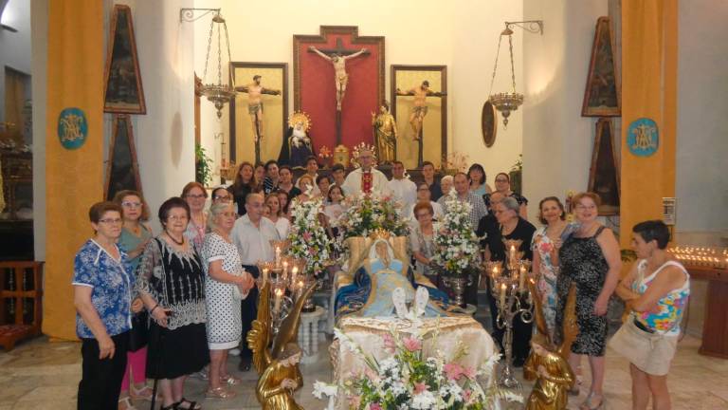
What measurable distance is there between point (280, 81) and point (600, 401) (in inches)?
480

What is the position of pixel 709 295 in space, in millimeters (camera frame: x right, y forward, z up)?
(3944, 6785, -1033)

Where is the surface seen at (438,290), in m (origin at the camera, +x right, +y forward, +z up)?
(0.69, 5.53, -0.80)

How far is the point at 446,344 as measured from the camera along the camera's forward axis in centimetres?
433

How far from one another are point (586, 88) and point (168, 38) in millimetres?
5944

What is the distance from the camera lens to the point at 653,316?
4082mm

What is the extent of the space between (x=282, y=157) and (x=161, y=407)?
995 centimetres

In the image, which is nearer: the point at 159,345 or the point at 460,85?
the point at 159,345

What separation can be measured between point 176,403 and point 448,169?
999 centimetres

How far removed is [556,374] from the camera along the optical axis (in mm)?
3791

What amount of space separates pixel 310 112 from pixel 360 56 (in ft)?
6.44

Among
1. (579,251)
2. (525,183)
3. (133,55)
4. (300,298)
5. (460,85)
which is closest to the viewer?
(300,298)

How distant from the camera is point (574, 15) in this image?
27.1ft

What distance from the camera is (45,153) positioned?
758 cm

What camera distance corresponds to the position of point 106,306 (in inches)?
154

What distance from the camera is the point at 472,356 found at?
14.5 ft

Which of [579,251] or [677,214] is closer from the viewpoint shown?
[579,251]

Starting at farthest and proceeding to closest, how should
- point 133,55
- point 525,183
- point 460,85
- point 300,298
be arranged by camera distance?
point 460,85 → point 525,183 → point 133,55 → point 300,298

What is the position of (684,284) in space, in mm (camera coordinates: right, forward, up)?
(2166, 4012, -534)

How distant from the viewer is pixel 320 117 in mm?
15406

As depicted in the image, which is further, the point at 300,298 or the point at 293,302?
the point at 293,302

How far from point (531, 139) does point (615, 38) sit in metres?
1.97

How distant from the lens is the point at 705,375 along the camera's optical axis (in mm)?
5867
